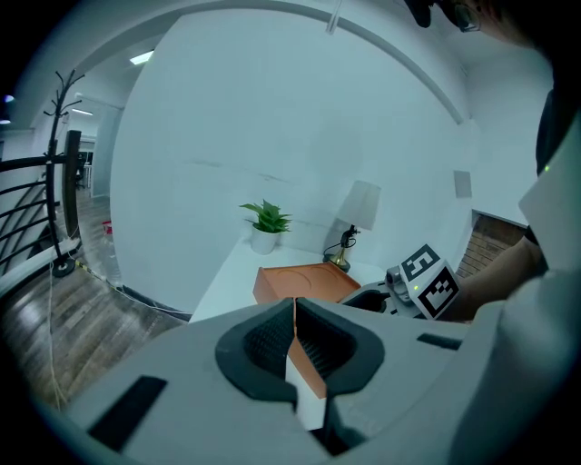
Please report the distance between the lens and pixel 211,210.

roughly 572 mm

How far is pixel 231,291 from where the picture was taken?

roughly 308 mm

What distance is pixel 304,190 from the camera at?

roughly 596 mm

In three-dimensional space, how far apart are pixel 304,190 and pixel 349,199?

roughly 196 mm

